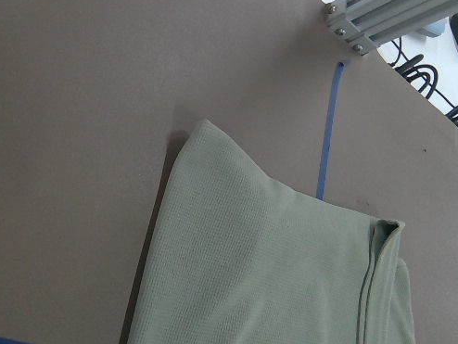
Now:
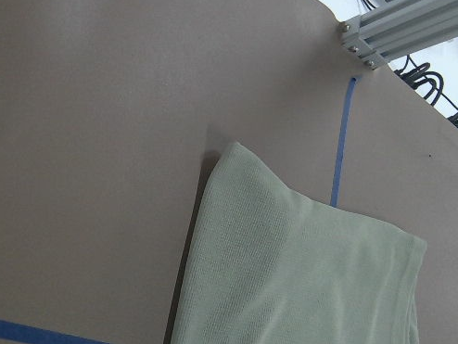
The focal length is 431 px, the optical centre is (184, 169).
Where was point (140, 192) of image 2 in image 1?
[92, 173]
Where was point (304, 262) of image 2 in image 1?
[286, 260]
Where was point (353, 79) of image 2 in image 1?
[340, 64]
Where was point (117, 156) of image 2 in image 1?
[65, 131]
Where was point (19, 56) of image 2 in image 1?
out of view
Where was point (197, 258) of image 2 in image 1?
[159, 250]
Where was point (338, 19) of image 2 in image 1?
[324, 1]
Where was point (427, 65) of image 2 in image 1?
[421, 57]
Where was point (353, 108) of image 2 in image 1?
[341, 96]
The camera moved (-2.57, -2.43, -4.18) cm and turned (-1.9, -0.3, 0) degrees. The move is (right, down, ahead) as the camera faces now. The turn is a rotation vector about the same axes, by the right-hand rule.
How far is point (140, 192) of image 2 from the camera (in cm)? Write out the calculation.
Match in image 1: (92, 173)
Lens distortion: small
Corrected for the turn = (92, 173) rotated by (1.9, 0.3, 0) degrees = (94, 159)
Disparity in x = 94 - 140 = -46 px
Pixels from centre = 94 - 184 = -90 px
Depth = (focal length × move right - pixels from centre × move ahead) / disparity = (431 × (-2.57) - (-90) × (-4.18)) / (-46) = (-1107.67 - 376.2) / (-46) = -1483.87 / (-46) = 32.3 cm
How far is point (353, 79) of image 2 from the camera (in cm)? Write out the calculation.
Match in image 1: (340, 64)
Lens distortion: small
Corrected for the turn = (340, 64) rotated by (1.9, 0.3, 0) degrees = (344, 49)
Disparity in y = 49 - 79 = -30 px
Pixels from centre = 49 - 169 = -120 px
Depth = (focal length × move down - pixels from centre × move ahead) / disparity = (431 × (-2.43) - (-120) × (-4.18)) / (-30) = (-1047.33 - 501.6) / (-30) = -1548.93 / (-30) = 51.6 cm
